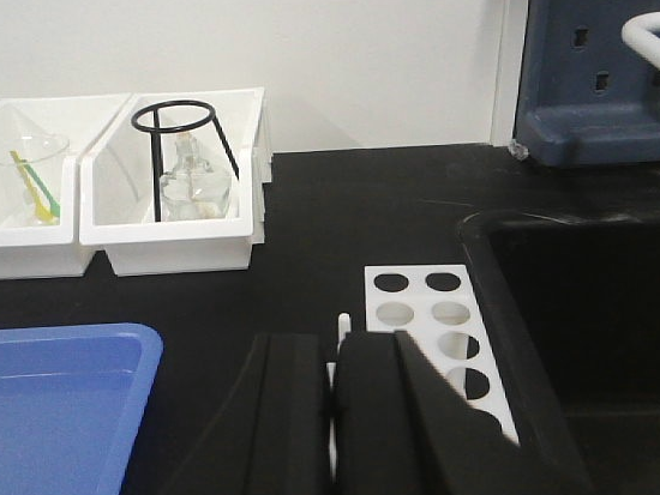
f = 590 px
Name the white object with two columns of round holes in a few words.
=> A white tube rack
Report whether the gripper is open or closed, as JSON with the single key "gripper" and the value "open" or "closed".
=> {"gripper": "closed"}
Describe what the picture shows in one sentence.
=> A dark gripper is above a black countertop with a sink on the right, a white holder with round holes, a blue tray, and white bins holding a clear glass container, a black ring stand and other items.
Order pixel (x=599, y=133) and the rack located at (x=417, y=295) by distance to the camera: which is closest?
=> the rack located at (x=417, y=295)
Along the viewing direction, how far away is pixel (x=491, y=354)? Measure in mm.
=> 335 mm
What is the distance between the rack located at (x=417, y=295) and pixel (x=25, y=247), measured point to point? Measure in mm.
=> 369 mm
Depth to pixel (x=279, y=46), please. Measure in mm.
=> 719 mm
